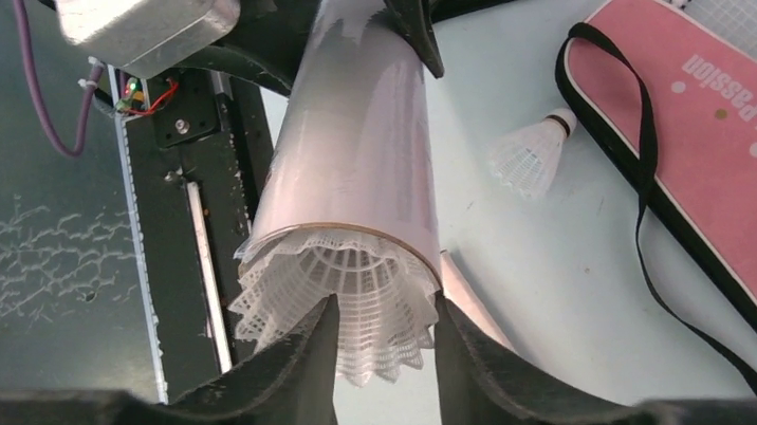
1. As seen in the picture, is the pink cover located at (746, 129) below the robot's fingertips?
no
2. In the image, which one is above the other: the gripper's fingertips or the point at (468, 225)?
the point at (468, 225)
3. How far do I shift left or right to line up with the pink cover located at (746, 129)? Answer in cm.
28.1 right
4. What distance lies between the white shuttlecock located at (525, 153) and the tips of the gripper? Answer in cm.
26.8
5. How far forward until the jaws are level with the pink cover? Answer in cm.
21.6
